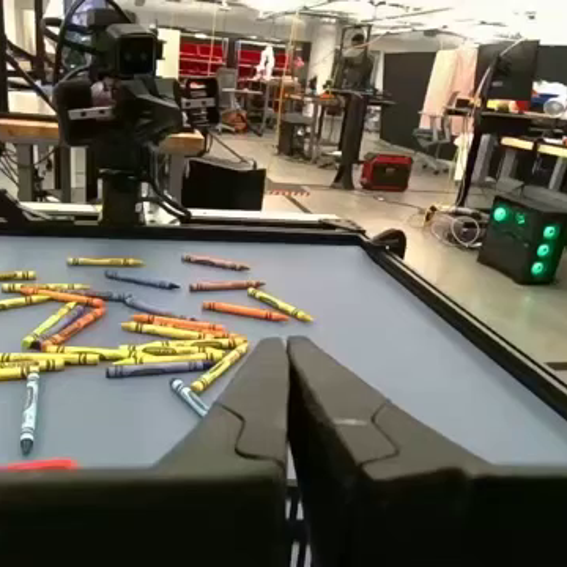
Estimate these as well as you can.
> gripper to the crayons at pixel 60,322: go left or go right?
Left for the crayons at pixel 60,322.
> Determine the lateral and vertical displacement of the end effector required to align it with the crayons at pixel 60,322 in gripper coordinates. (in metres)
Move 0.169 m left and 0.146 m down.
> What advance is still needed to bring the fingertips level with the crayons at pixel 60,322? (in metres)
Something like 0.332 m.
